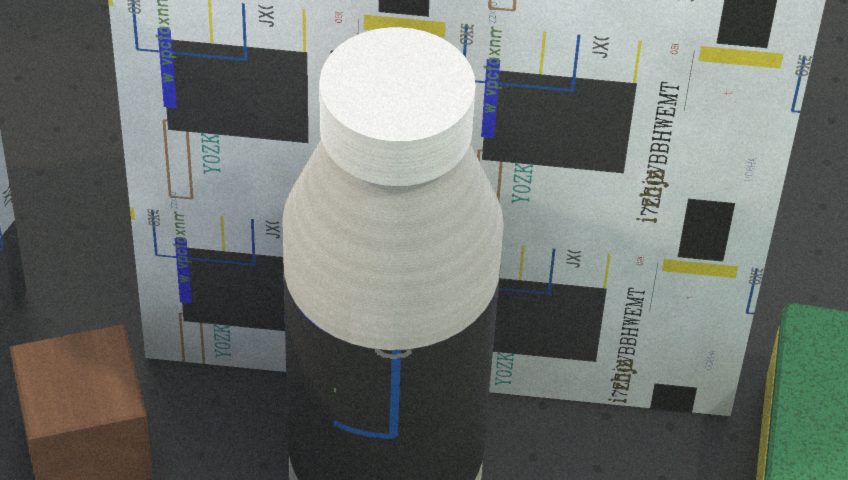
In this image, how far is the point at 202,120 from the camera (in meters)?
0.50

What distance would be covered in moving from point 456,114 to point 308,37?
0.166 feet

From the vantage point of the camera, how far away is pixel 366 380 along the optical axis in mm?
486

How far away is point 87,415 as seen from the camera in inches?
20.90

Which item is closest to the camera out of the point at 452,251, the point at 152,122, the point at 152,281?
the point at 452,251

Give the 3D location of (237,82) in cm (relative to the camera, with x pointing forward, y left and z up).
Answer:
(49.4, 3.9, 3.3)

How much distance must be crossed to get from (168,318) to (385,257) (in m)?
0.11

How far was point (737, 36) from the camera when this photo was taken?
469mm

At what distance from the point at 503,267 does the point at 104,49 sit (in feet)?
0.53

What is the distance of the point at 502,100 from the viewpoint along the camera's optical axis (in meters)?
0.49

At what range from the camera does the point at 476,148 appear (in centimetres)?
50.2

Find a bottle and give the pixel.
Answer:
(391, 270)

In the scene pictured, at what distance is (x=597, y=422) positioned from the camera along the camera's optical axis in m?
0.57

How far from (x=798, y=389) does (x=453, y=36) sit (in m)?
0.13

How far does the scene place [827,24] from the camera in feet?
2.15

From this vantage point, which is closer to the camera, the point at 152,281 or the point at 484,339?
the point at 484,339

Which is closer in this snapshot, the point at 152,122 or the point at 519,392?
the point at 152,122

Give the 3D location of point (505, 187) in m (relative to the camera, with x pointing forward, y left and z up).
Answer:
(0.511, -0.018, 0.012)
